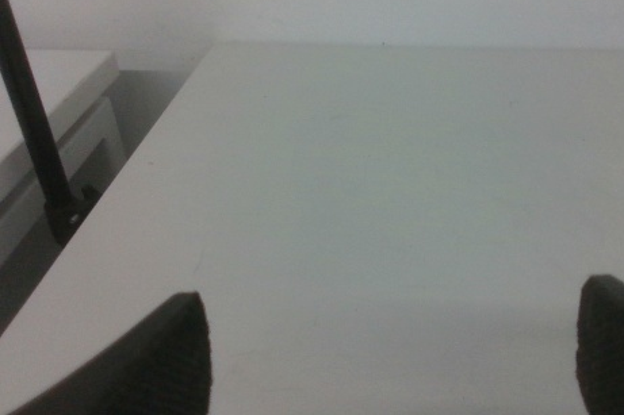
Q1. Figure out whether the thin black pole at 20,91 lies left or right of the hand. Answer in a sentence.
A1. It's left for the thin black pole at 20,91.

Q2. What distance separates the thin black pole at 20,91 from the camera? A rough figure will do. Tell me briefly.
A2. 0.39 meters or so.

